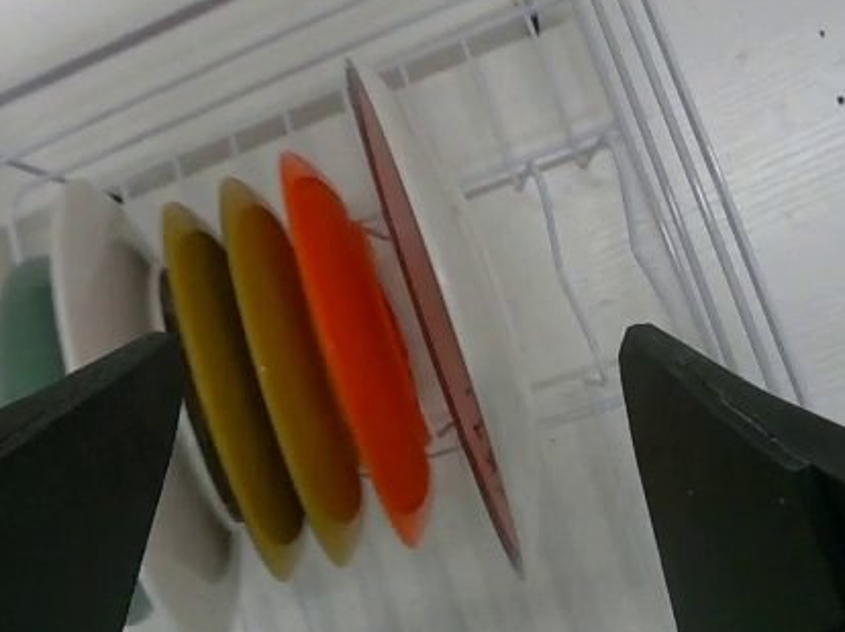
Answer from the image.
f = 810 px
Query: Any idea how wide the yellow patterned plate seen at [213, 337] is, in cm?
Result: 1.8 cm
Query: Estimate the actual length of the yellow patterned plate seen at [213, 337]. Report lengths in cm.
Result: 12.7 cm
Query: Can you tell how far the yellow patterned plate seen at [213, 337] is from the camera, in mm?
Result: 241 mm
